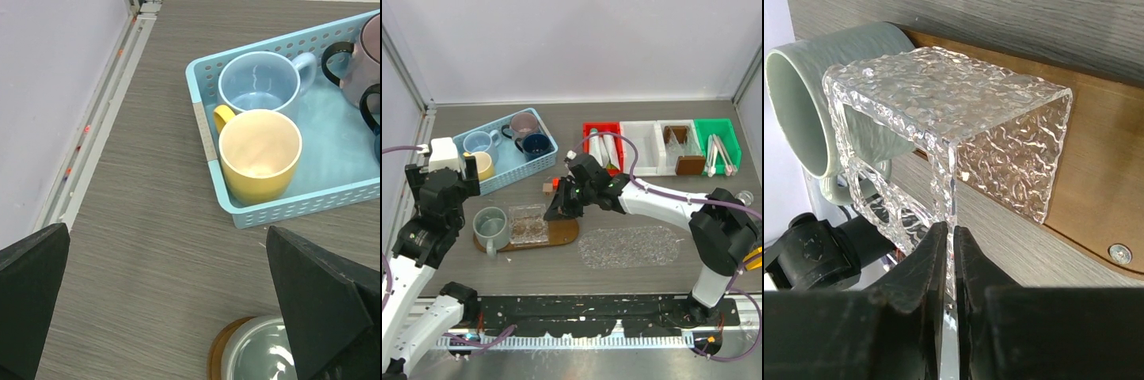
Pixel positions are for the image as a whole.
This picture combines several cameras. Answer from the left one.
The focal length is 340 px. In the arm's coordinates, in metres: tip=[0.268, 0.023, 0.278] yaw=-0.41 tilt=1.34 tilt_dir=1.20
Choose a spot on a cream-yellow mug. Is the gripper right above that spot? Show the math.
Cream-yellow mug: at (259, 155)
Going straight down, the gripper lands at: (209, 310)
Gap right in the image ≈ 0.065 m
Gap up in the image ≈ 0.138 m
Image right, in the arm's axes = (cos(yaw), sin(yaw)) = (cos(-0.41), sin(-0.41)) = (0.917, -0.399)
Image up, in the arm's axes = (-sin(yaw), cos(yaw)) = (0.399, 0.917)
Move = gap right · image right + gap up · image up = 0.065 · (0.917, -0.399) + 0.138 · (0.399, 0.917) = (0.115, 0.101) m
New position = tip + move = (0.268, 0.023) + (0.115, 0.101) = (0.383, 0.124) m
Distance to move = √(0.115² + 0.101²) = 0.153 m
Lined up (within 0.02 m)? 0.153 ≥ 0.02, so no
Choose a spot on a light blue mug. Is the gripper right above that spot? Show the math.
Light blue mug: at (259, 83)
Going straight down, the gripper lands at: (209, 310)
Gap right in the image ≈ 0.082 m
Gap up in the image ≈ 0.261 m
Image right, in the arm's axes = (cos(yaw), sin(yaw)) = (cos(-0.41), sin(-0.41)) = (0.917, -0.399)
Image up, in the arm's axes = (-sin(yaw), cos(yaw)) = (0.399, 0.917)
Move = gap right · image right + gap up · image up = 0.082 · (0.917, -0.399) + 0.261 · (0.399, 0.917) = (0.179, 0.207) m
New position = tip + move = (0.268, 0.023) + (0.179, 0.207) = (0.447, 0.230) m
Distance to move = √(0.179² + 0.207²) = 0.274 m
Lined up (within 0.02 m)? 0.274 ≥ 0.02, so no
